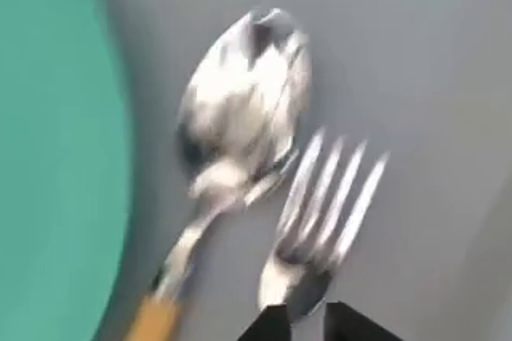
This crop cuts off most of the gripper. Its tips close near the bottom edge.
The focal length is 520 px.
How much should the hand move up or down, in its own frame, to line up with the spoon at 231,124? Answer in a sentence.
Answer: The gripper should go 3.4 centimetres up.
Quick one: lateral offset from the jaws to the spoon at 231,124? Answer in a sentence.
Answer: My estimate is 1.9 centimetres left.
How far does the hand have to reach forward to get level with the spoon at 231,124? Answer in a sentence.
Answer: It's 7.2 centimetres.
